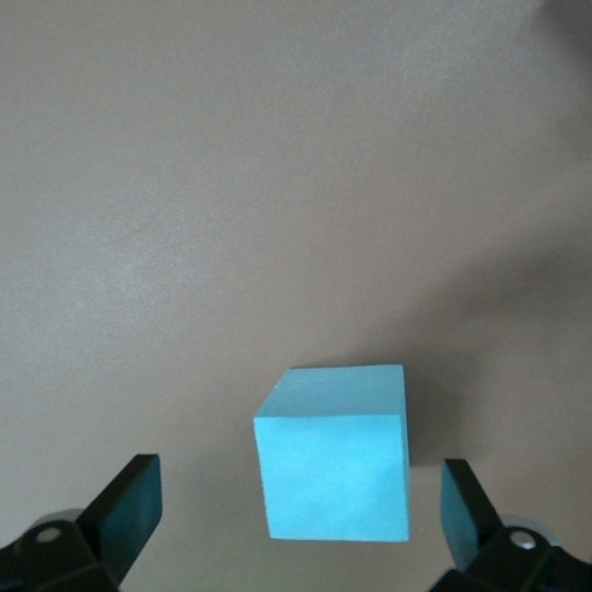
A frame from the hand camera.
Q: Would the fingertips undershoot the level of the blue block at x=332, y=424 were the gripper moved 7 cm forward along its axis? Answer yes or no.
A: no
Q: Is the blue block at x=332, y=424 further than 3 cm from the axis the gripper points along? Answer yes or no.
A: no
